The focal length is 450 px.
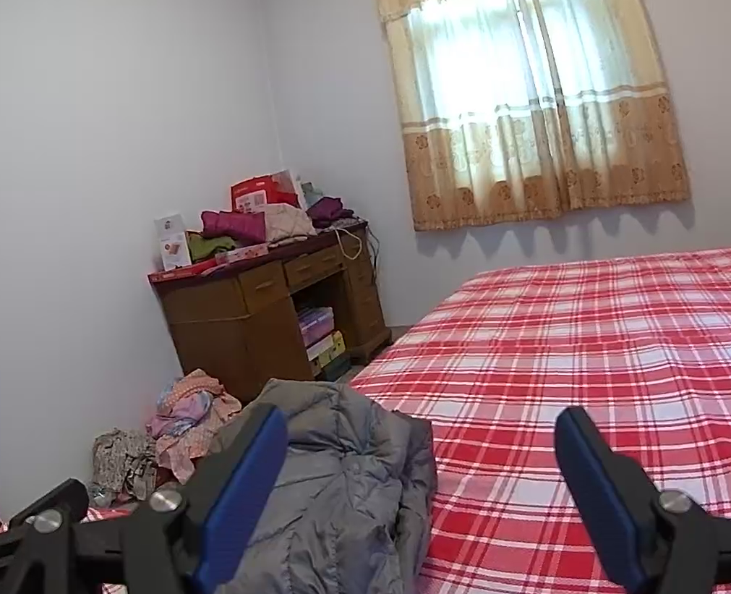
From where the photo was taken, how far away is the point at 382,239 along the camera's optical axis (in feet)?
8.34

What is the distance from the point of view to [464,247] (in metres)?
2.33

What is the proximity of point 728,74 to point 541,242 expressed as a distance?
4.443 ft

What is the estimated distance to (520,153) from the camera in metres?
2.00

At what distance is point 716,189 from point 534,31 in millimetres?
1181

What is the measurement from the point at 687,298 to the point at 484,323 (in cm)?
47.7

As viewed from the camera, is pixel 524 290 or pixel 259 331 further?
pixel 259 331

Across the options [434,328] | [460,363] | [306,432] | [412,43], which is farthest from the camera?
[412,43]

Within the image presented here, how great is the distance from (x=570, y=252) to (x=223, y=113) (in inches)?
80.26

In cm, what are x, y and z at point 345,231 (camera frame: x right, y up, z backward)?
(-10.6, 34.5, -234.4)

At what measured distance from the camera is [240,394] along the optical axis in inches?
71.66

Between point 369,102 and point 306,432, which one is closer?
point 306,432

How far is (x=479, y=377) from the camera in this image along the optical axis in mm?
705

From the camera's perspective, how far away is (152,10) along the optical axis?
180.8 cm

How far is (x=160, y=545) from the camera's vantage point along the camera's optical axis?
0.07 m

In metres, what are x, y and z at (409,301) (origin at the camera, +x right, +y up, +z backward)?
(0.256, -0.025, -2.572)

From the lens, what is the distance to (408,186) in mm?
2376
